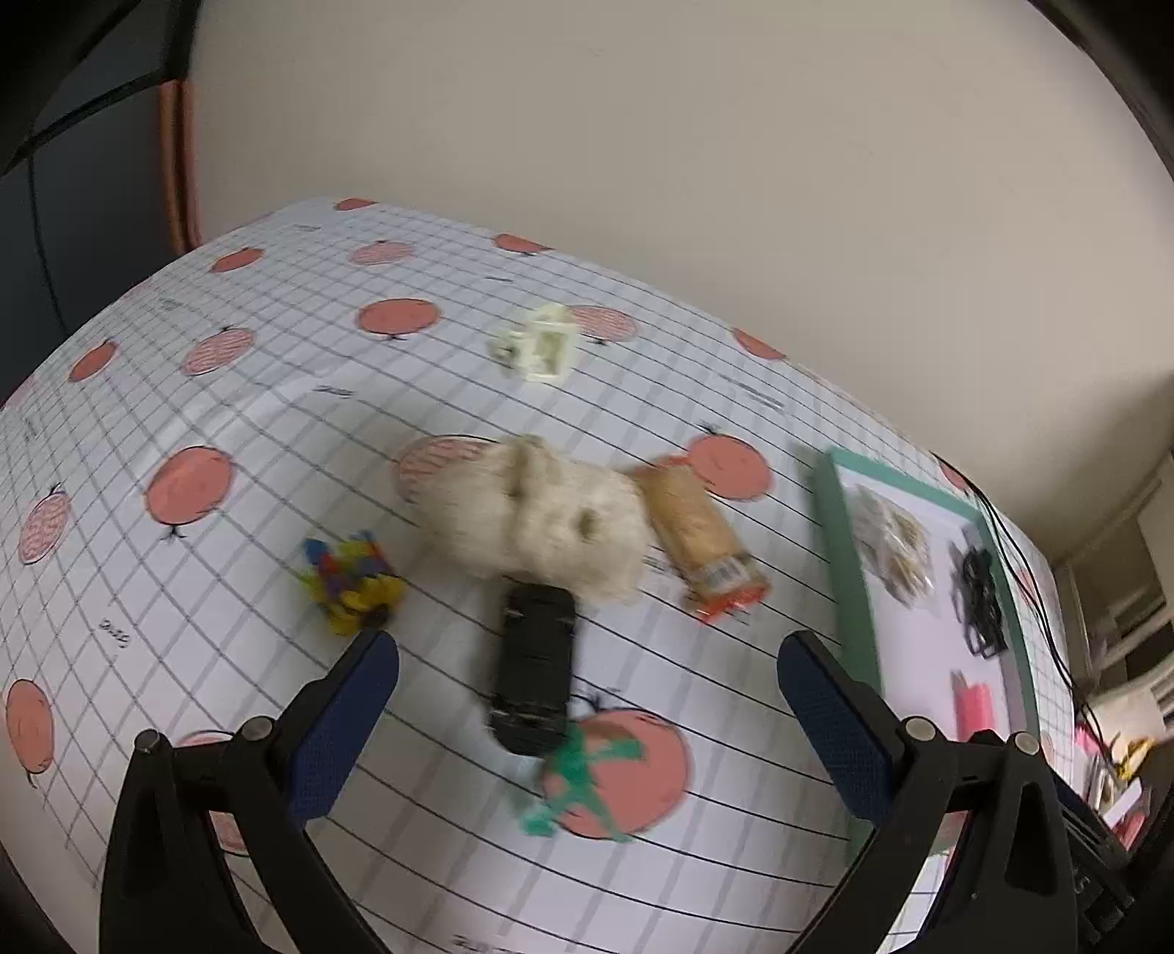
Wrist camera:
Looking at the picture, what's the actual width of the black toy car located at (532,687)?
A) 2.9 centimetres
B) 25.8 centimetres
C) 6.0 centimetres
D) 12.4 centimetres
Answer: A
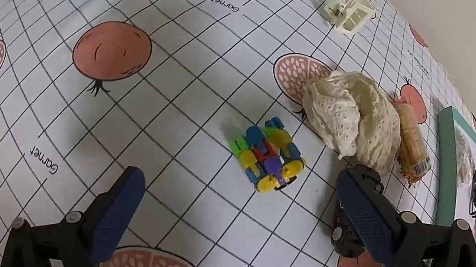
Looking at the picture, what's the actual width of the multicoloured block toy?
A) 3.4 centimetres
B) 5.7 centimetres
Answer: A
